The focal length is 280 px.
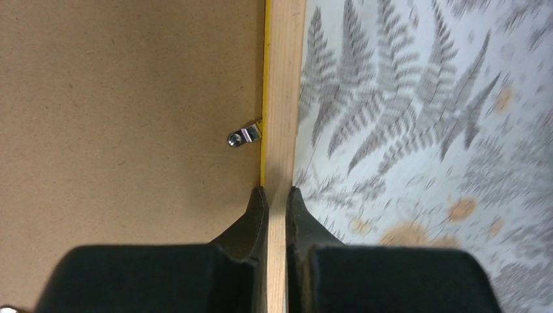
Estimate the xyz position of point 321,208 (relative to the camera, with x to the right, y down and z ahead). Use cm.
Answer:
(2.6, 3.0, 17.7)

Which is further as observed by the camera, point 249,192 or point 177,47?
point 249,192

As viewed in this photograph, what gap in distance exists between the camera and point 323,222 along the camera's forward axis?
7.13 inches

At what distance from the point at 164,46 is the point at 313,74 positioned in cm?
7.1

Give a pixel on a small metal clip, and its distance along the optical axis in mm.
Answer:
(242, 136), 139 mm

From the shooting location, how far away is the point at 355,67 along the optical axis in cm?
14.7

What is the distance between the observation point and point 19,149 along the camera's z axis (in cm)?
12.0

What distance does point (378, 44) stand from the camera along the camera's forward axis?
14.5 cm

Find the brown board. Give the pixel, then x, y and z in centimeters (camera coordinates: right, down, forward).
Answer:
(130, 130), at (-6.7, -1.3, 12.7)

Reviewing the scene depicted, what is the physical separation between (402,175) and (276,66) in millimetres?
112

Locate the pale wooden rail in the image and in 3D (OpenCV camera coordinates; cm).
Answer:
(283, 98), at (0.2, -2.8, 12.8)

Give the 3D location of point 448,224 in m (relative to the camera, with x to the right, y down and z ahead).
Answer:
(0.127, 0.049, 0.210)

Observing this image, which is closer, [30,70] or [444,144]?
[30,70]

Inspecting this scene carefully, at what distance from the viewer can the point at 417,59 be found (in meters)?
0.153

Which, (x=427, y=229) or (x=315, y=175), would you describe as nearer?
(x=315, y=175)

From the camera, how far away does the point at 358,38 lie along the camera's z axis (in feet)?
0.465

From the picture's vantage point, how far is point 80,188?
0.432ft

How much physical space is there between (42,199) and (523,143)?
0.957ft

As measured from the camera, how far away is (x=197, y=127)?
0.438ft
